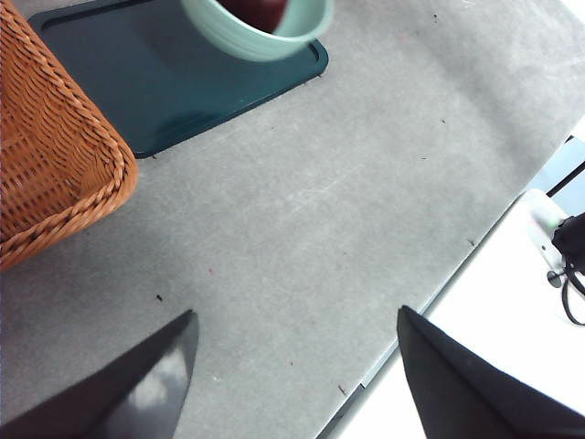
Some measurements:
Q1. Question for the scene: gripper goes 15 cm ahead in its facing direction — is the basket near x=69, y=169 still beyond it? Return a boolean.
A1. true

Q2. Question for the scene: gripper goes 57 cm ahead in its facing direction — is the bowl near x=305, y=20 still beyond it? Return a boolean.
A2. false

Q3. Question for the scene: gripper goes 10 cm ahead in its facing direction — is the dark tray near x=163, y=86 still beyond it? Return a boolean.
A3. true

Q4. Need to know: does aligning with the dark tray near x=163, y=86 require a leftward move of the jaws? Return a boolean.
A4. true

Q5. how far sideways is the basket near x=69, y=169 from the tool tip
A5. left by 16.8 cm

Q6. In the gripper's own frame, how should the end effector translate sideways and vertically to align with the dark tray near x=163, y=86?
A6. left by 12.6 cm, up by 5.2 cm

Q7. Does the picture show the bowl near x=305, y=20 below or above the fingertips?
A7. above

